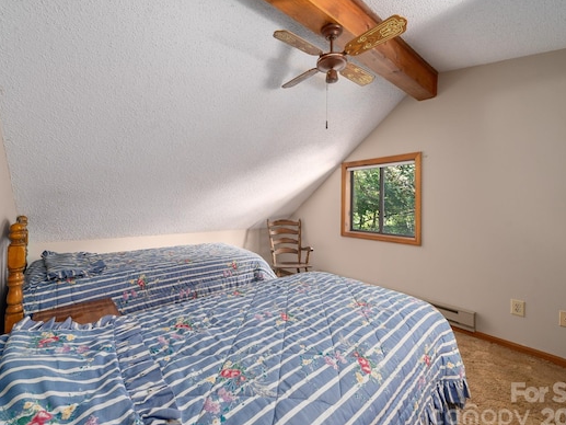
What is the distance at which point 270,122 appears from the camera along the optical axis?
94.7 inches

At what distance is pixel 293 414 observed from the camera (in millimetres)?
717

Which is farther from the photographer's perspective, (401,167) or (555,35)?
(401,167)

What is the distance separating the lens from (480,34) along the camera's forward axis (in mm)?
2006

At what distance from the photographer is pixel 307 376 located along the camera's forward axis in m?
0.85

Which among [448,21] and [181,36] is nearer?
[181,36]

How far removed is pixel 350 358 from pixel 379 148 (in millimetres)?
2730

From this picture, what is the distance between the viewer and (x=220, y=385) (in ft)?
2.60

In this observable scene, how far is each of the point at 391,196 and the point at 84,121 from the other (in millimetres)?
3080

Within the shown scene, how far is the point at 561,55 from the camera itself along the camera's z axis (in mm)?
2102

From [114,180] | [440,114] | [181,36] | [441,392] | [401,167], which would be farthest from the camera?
[401,167]

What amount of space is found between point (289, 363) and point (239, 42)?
69.6 inches

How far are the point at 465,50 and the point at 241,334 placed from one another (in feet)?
8.78

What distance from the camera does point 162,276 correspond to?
82.1 inches

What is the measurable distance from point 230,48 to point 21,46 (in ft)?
3.45

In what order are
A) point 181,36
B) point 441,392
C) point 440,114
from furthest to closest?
point 440,114, point 181,36, point 441,392

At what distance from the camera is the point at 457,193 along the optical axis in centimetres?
264

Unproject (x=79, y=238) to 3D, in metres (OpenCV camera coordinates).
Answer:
(-2.09, 0.26, 2.73)

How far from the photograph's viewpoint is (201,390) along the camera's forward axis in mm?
763

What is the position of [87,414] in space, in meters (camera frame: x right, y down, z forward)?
(-0.44, 0.45, 0.60)

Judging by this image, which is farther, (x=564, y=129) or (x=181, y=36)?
(x=564, y=129)

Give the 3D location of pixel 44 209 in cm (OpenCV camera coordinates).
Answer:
(-200, -2, 221)

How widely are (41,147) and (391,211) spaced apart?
131 inches
